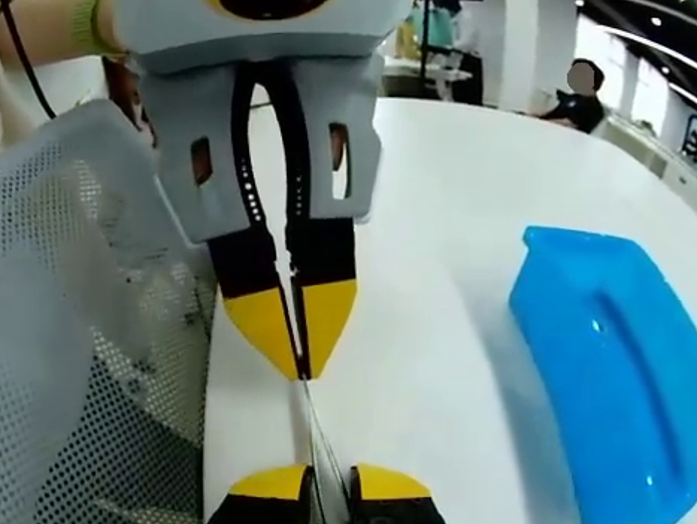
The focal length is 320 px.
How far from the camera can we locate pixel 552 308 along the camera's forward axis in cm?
13.7

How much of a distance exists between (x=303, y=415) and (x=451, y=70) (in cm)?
233.1

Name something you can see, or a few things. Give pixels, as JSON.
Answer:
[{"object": "container", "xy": [623, 379]}]

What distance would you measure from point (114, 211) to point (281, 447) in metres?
0.175

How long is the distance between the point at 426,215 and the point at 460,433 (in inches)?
7.18

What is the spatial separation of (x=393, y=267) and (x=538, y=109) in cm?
405.0

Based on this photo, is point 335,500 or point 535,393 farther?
point 535,393

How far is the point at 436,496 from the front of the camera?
101 mm

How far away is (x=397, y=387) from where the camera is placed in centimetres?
14.3

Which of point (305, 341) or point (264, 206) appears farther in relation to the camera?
point (264, 206)

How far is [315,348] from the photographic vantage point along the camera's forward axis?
123 mm

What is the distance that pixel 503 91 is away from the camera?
3358 mm

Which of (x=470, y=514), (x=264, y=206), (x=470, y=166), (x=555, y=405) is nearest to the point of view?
(x=470, y=514)

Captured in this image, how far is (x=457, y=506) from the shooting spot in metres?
0.097

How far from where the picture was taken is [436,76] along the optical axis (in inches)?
71.93

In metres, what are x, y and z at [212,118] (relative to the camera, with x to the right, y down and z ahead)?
(-0.042, -0.048, 0.088)

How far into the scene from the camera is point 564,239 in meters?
0.160

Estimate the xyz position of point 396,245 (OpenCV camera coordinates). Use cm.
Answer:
(3.5, -1.2, 22.9)
